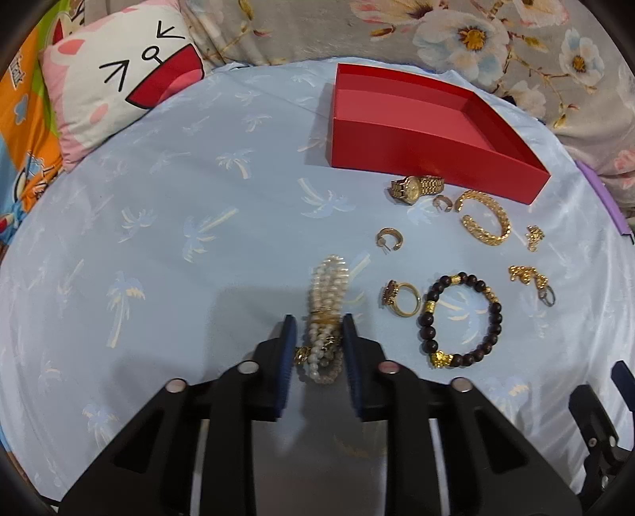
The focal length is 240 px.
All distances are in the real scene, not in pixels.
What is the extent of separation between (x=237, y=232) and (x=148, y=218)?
9.2cm

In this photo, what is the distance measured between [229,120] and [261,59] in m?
0.32

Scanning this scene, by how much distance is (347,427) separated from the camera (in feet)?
0.32

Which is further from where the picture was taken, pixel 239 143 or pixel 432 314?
pixel 239 143

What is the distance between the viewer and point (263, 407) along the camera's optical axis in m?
0.06

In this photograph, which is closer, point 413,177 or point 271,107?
point 413,177

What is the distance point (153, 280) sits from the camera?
140 mm

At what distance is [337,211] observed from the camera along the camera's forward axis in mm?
177

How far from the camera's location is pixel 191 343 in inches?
4.70

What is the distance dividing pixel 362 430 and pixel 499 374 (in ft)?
0.31

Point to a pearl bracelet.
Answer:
[330,282]

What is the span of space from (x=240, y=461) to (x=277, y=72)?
19.65 inches

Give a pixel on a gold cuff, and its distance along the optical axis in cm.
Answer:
(487, 236), 16.4 cm

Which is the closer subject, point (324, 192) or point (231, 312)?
point (231, 312)

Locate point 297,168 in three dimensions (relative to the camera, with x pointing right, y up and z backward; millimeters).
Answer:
(-18, 79, -206)

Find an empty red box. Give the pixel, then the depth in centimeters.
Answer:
[417,142], 17.3 centimeters

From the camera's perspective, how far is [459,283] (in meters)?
0.14

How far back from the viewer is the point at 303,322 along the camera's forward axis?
13.0cm

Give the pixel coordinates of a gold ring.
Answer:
(402, 298)

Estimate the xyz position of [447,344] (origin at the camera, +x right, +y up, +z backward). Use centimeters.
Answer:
(7.6, -5.1, -12.2)

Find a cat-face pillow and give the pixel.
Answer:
[118,79]

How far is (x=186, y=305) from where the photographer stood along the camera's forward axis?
0.433ft

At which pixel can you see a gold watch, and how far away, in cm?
(412, 185), 18.0 cm
